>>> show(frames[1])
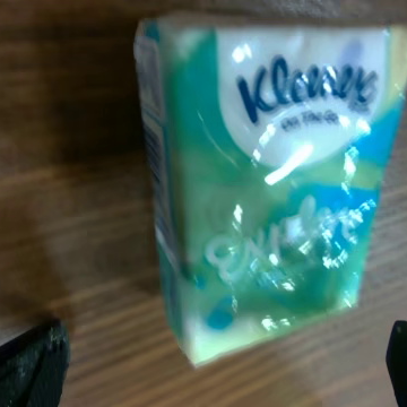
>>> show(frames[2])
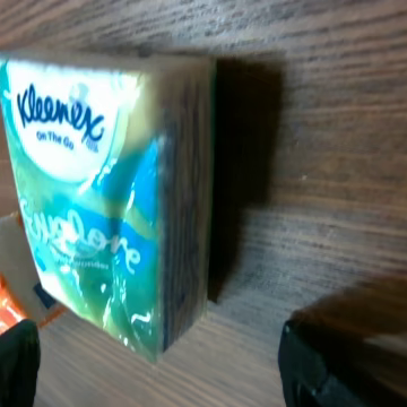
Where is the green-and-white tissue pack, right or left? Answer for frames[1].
right
